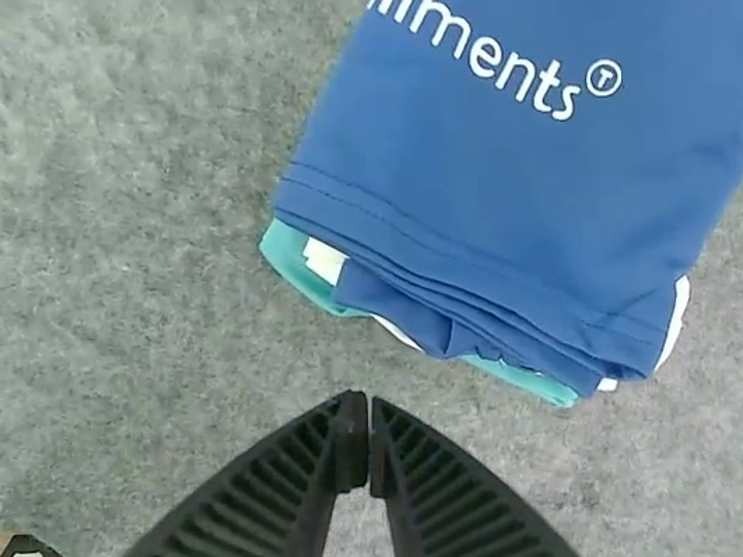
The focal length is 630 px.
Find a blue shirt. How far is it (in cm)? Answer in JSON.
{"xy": [553, 198], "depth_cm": 22.7}
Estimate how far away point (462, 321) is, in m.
0.221
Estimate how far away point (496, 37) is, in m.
0.224
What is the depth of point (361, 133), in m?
0.216
